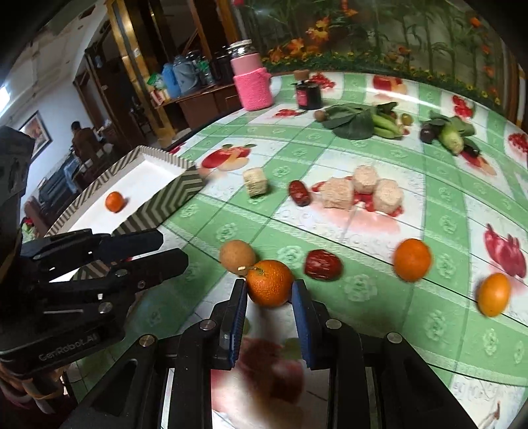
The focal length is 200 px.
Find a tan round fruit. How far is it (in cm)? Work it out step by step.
Pixel: (237, 256)
Endpoints: (226, 269), (247, 243)
Apparent size = √((247 − 226)² + (269 − 243)²) = 33 px
True size ≈ 2.5 cm
Distance = focal length × true size ÷ apparent size = 200 × 2.5 ÷ 33 = 15.2 cm
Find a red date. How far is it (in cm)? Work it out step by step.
Pixel: (322, 265)
Endpoints: (321, 280), (327, 251)
Apparent size = √((327 − 321)² + (280 − 251)²) = 30 px
True size ≈ 2.0 cm
Distance = focal length × true size ÷ apparent size = 200 × 2.0 ÷ 30 = 13.3 cm
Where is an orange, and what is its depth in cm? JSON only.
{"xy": [270, 288], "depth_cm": 11.5}
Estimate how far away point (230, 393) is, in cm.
9.9
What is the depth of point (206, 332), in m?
0.073
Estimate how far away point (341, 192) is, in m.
0.169
